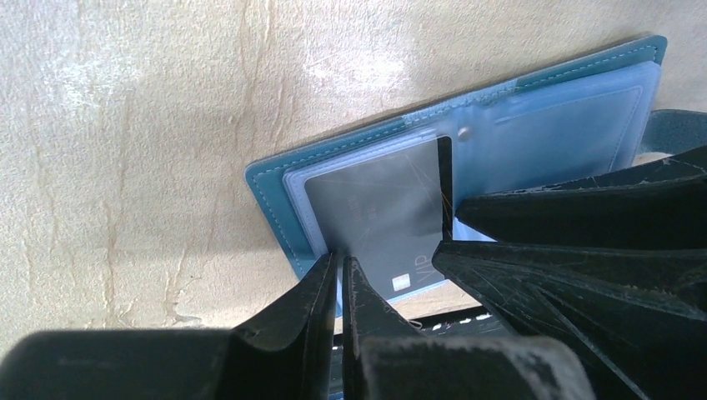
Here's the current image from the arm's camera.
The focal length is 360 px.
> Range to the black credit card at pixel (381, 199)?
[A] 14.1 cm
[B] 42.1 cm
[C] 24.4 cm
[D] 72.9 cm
A
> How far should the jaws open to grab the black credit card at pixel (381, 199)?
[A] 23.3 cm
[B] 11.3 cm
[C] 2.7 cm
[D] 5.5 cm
D
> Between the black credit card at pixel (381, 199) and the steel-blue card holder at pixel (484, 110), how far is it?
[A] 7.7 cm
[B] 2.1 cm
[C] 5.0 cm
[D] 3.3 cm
C
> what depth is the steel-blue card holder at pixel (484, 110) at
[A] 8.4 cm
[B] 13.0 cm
B
